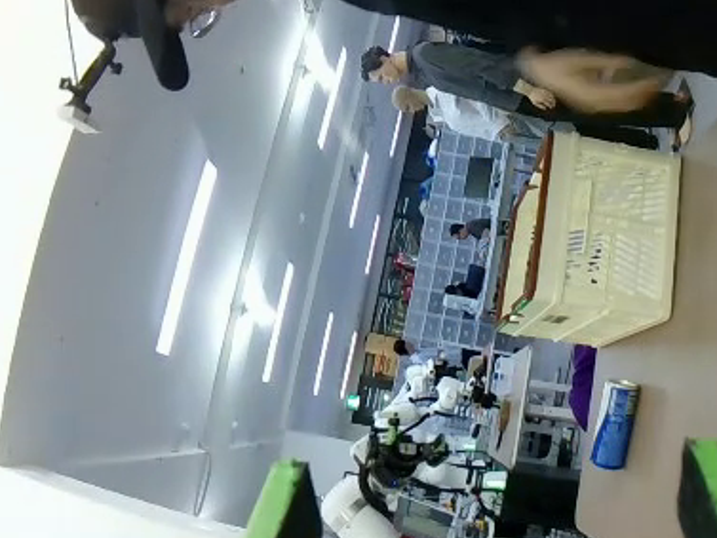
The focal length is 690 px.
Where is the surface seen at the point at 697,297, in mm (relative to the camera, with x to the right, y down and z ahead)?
(398, 36, 750)

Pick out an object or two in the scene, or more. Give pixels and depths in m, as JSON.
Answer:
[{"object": "can", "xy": [617, 426], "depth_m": 0.908}]

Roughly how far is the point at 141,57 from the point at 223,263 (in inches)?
55.91

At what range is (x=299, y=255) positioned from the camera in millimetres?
4904

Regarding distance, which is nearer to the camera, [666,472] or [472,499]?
[666,472]

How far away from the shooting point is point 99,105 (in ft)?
7.550

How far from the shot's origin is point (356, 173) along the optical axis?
5434mm

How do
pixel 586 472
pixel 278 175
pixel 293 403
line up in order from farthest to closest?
pixel 293 403, pixel 278 175, pixel 586 472

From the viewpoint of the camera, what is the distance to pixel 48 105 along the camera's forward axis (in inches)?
86.51

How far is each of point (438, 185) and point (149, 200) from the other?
3.072m

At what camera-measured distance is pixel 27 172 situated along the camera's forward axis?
2.151 metres

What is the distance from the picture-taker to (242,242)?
3.868m

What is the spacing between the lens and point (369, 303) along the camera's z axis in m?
5.382

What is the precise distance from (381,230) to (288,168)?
1347mm

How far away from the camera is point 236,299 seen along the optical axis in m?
3.947

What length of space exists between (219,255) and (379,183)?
2.190m

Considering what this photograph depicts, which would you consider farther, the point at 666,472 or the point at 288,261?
the point at 288,261

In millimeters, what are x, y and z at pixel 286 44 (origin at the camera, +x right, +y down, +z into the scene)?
(-443, -1295, 3877)
